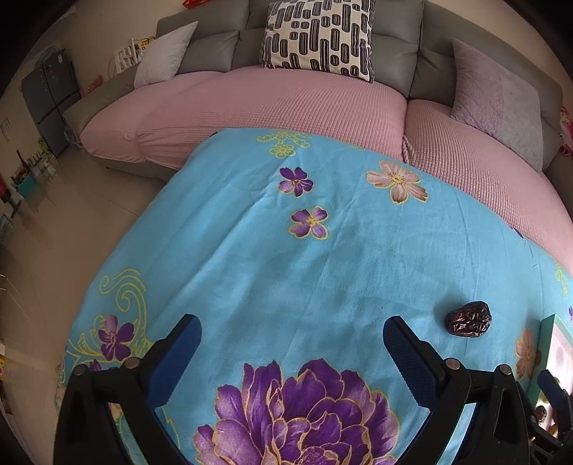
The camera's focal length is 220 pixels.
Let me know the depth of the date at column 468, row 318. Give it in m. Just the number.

0.154

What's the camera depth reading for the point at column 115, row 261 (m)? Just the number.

0.198

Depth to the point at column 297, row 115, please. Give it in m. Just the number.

0.379

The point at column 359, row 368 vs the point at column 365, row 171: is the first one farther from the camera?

no

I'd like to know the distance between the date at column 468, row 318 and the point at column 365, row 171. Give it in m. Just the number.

0.219

